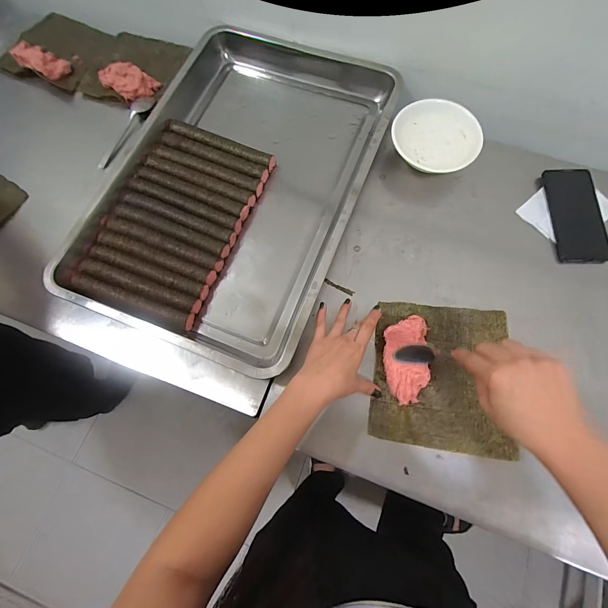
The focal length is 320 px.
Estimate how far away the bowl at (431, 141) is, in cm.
54.9
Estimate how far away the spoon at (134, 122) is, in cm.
59.4
